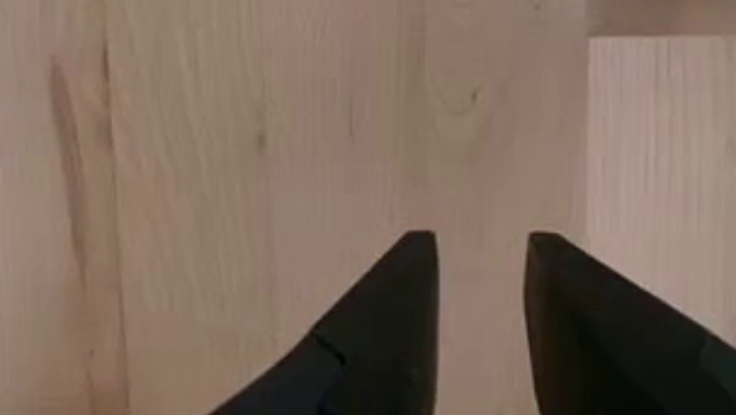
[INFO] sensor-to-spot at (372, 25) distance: 22.5cm
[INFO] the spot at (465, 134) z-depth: 23.1cm
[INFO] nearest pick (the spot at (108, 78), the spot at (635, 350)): the spot at (635, 350)
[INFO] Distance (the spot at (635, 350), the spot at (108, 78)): 20.3cm
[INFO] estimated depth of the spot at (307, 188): 23.8cm
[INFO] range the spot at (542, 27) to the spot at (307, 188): 8.5cm
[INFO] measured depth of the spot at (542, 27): 22.1cm
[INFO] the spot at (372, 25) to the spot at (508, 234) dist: 7.5cm
